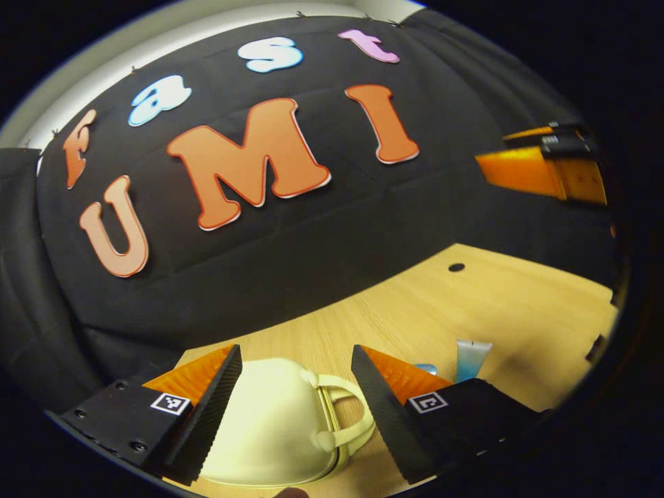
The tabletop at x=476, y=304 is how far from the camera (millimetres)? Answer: ~445 millimetres
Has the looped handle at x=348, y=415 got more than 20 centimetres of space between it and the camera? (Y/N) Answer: Y
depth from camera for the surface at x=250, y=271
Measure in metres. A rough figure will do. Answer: ~0.60 metres
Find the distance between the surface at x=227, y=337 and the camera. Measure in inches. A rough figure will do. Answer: ~26 inches
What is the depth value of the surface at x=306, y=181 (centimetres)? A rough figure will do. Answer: ~57 centimetres
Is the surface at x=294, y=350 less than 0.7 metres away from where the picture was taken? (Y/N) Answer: Y
